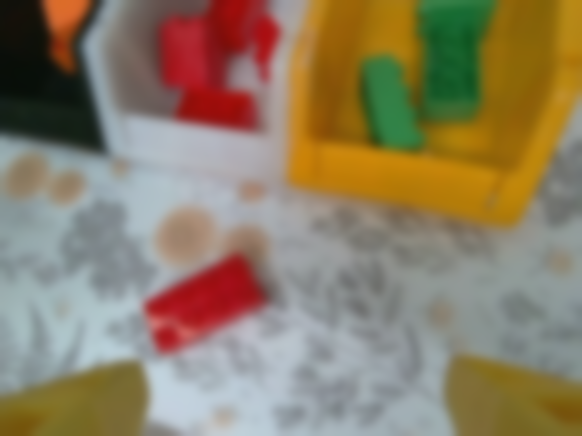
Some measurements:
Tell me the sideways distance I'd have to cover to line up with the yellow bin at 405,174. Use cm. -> right: 5.7
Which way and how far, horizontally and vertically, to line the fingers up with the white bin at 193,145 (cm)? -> left: 5.8, up: 2.4
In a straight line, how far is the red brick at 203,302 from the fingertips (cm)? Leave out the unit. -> 12.6
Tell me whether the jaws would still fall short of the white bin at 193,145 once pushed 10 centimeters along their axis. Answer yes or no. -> yes
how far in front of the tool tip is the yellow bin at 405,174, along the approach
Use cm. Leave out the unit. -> 11.5
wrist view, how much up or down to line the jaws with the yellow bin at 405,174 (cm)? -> up: 1.7
